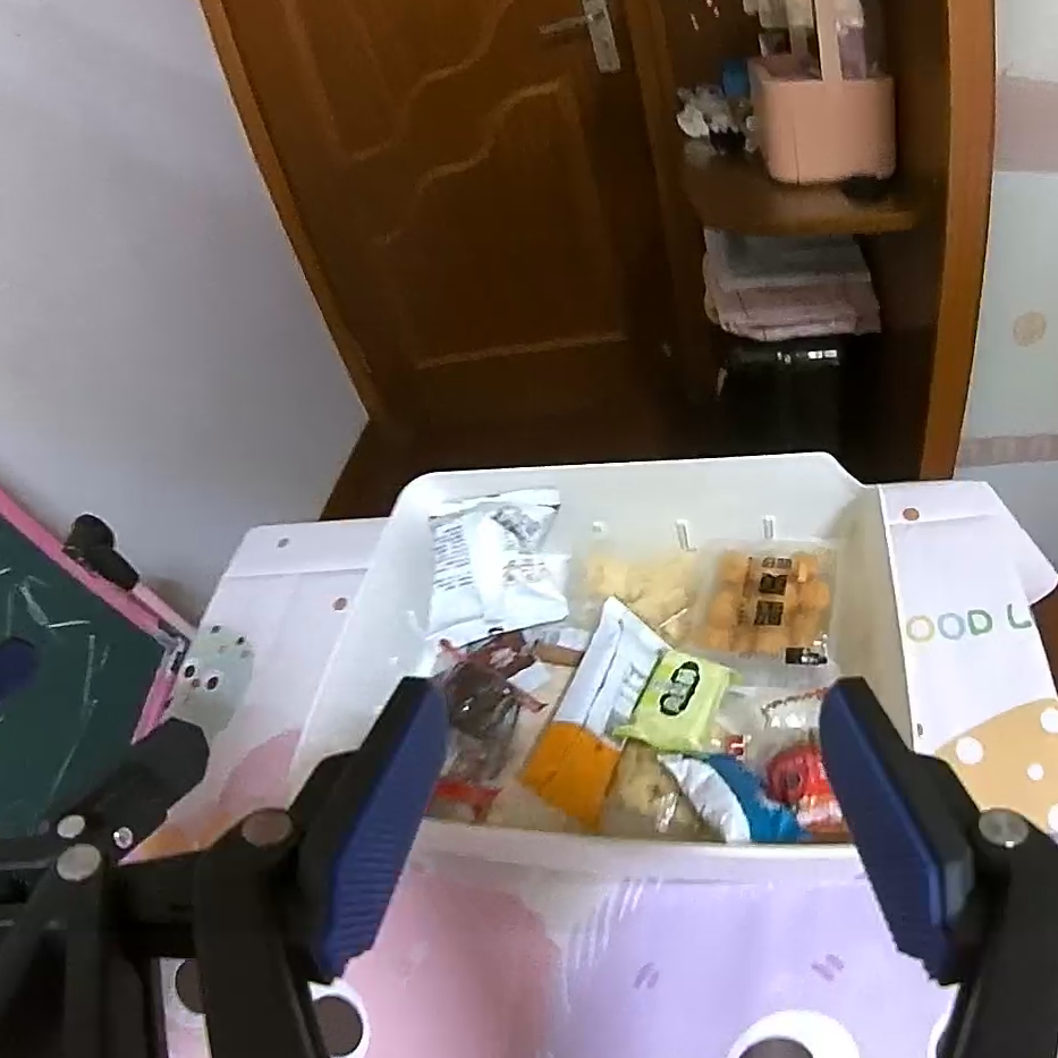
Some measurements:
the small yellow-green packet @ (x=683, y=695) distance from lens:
36 cm
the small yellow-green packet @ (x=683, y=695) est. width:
4 cm
